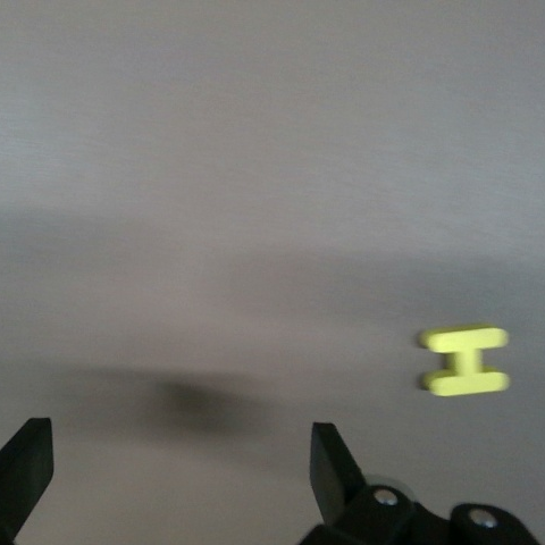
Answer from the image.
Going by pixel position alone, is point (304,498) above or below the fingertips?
below

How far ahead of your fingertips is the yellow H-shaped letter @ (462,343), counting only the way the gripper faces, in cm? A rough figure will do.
about 3 centimetres

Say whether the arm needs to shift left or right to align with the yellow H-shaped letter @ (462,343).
right

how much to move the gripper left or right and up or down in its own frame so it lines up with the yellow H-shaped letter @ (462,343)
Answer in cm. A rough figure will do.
12 centimetres right, 3 centimetres up

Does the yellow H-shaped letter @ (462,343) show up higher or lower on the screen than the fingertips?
higher

